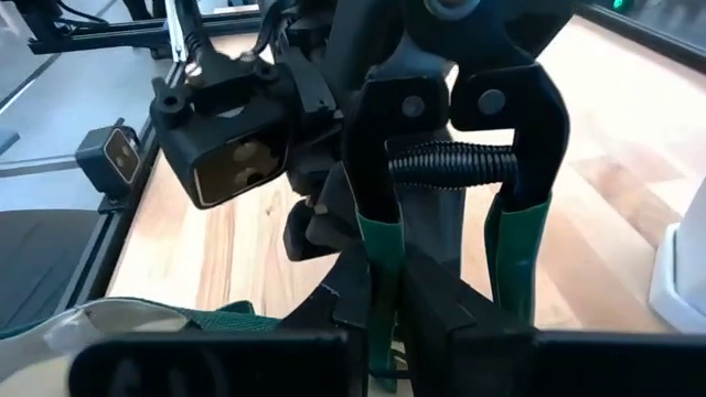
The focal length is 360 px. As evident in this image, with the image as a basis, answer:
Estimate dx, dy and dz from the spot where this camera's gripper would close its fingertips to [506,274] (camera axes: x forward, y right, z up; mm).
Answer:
(-8, 33, -3)

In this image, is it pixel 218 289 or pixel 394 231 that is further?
pixel 218 289

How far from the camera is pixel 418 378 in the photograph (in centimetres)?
7.9

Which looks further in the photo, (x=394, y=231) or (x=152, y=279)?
(x=152, y=279)

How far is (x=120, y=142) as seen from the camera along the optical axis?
1.125 feet

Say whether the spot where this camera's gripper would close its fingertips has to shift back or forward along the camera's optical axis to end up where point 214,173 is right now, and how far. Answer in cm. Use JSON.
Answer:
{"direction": "forward", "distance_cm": 3.4}

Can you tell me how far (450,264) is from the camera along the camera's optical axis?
0.445 ft

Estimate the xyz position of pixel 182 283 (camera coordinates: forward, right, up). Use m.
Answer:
(0.275, -0.130, -0.067)

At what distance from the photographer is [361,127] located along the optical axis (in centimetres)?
8.7

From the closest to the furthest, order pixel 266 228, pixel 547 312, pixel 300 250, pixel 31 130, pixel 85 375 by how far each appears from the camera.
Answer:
pixel 85 375, pixel 300 250, pixel 547 312, pixel 266 228, pixel 31 130

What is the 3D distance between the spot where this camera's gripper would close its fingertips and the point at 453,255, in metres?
0.040

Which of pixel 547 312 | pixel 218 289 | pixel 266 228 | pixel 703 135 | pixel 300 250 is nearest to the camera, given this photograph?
pixel 300 250

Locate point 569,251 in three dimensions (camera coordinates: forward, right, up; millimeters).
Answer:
(280, 172, -43)

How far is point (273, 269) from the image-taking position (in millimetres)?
280

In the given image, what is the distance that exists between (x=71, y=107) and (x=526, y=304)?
9.492ft

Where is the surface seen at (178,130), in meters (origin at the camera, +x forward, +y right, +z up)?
(0.131, -0.063, 0.024)

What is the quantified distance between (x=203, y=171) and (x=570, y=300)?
25.3cm

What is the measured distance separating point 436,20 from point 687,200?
1.198ft

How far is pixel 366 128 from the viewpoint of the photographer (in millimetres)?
87

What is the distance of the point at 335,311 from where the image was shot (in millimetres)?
64

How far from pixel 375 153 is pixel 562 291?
23.3cm

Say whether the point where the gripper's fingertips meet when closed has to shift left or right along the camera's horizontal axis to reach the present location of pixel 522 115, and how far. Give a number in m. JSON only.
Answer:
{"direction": "right", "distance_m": 0.031}

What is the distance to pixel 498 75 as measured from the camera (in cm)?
8.5

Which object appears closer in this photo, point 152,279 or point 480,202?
point 152,279

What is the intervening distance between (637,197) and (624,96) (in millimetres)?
202

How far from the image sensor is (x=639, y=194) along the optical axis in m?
0.322

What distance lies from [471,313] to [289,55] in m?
0.136
